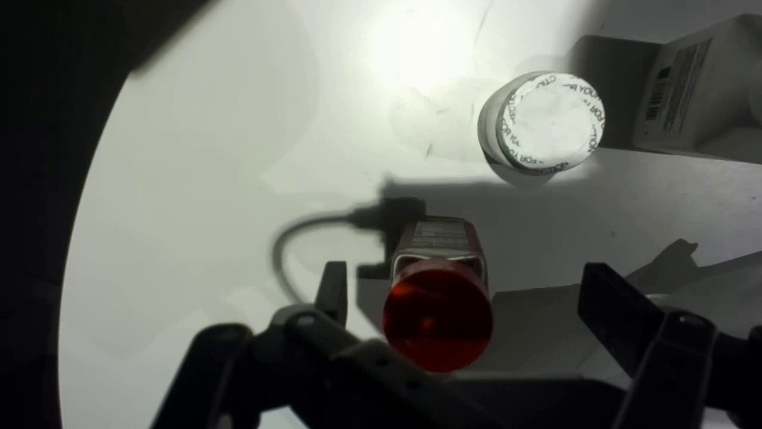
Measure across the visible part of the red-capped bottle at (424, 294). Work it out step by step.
Actual span: about 3.6 cm
Endpoints: (389, 294), (488, 294)
Span in the image = 488 - 389 = 99 px
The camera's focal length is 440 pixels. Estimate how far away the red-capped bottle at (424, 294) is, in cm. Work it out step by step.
Depth = focal length * actual span / span in the image = 440 * 3.6 / 99 = 16.0 cm
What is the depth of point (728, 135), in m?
0.17
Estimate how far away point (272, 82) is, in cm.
27.3
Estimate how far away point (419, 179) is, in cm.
27.1
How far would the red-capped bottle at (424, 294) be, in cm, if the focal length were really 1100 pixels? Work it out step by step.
Depth = focal length * actual span / span in the image = 1100 * 3.6 / 99 = 40.0 cm
